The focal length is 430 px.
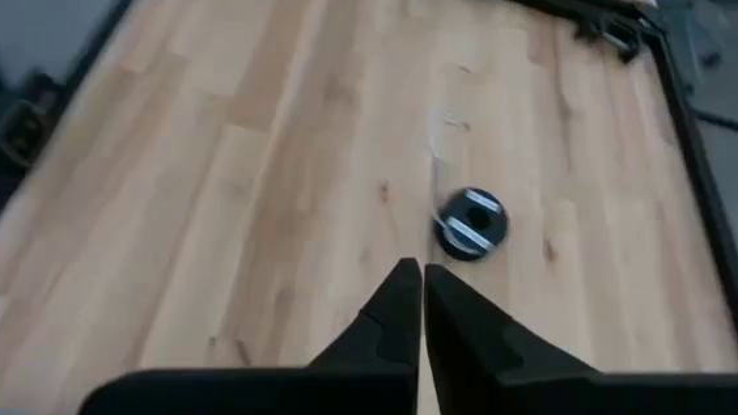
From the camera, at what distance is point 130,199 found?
1.249ft

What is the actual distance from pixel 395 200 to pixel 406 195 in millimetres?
14

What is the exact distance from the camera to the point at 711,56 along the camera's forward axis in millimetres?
2066

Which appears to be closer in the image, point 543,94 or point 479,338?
point 479,338

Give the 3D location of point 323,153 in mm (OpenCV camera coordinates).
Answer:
(-47, -56, 445)

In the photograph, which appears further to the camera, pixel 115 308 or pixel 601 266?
pixel 601 266

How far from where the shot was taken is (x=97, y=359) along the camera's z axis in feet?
1.052

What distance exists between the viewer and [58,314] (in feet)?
1.079

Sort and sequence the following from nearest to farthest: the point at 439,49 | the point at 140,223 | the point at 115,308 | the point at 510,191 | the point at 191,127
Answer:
the point at 115,308
the point at 140,223
the point at 191,127
the point at 510,191
the point at 439,49

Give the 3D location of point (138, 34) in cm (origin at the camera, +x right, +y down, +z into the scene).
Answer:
(-25.1, -18.8, 46.5)

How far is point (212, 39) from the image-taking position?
0.483 meters

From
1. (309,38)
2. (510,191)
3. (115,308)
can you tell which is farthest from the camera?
(309,38)

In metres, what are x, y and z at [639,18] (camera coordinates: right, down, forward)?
(0.438, -0.305, 0.665)

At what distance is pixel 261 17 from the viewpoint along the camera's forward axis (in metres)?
0.515

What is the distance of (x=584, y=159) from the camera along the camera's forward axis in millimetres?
521

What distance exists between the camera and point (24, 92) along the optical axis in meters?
0.358

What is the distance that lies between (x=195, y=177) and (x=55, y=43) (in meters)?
0.240

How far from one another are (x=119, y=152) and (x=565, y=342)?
1.512 feet

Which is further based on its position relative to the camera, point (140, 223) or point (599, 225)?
point (599, 225)

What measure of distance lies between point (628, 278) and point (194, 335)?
0.440 m

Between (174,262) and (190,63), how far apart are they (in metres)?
0.227

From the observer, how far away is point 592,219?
48.0cm

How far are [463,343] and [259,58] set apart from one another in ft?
1.571
